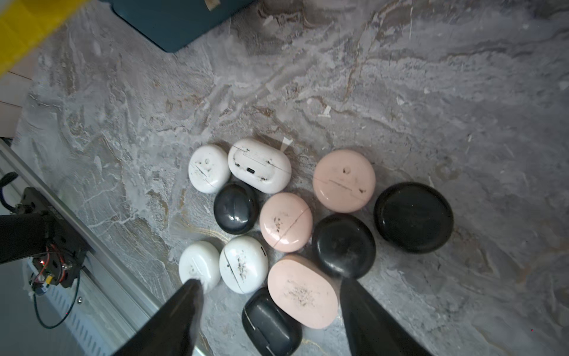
Prompt: With the pink case near x=285, y=220 as the fixed target, is the pale oval case near x=259, y=165 moved down or up in the image?
Response: down

Prompt: Quick one: the pink case near x=285, y=220 narrower than 0.08 metres? Yes or no?
Response: yes

